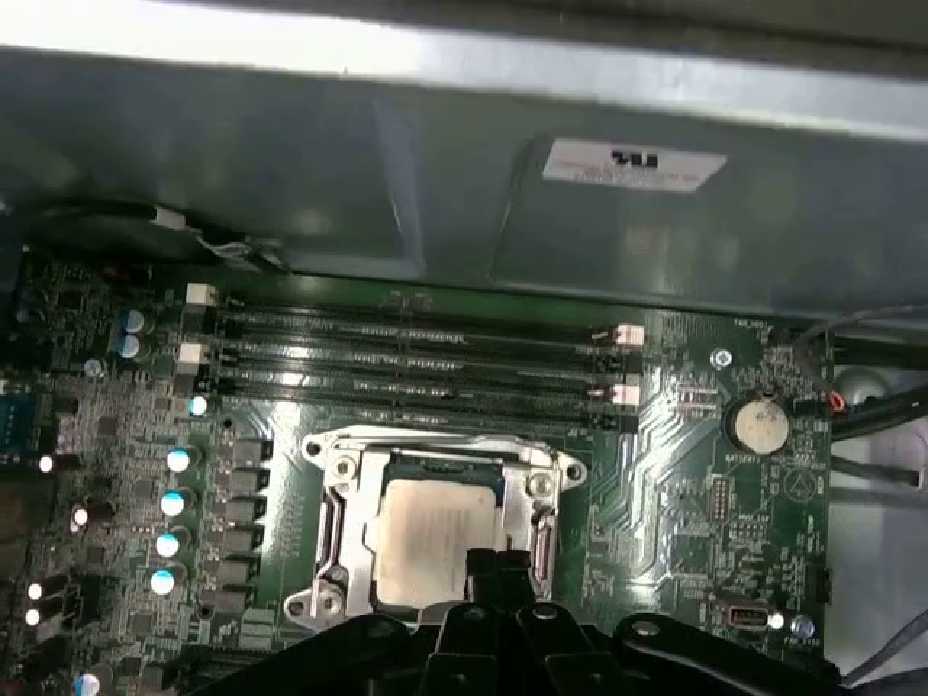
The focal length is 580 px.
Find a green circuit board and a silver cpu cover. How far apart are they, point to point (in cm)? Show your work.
Green circuit board: pixel (682, 521), depth ≈ 20.8 cm
Silver cpu cover: pixel (413, 499), depth ≈ 19.8 cm
Offset in the image plane ≈ 9.7 cm
Depth offset = 20.8 - 19.8 = 1.0 cm
Total distance = √(offset in the image plane² + depth offset²) = √(9.7² + 1.0²) = 9.8 cm
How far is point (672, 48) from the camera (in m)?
0.065
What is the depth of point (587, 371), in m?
0.209
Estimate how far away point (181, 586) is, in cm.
20.1
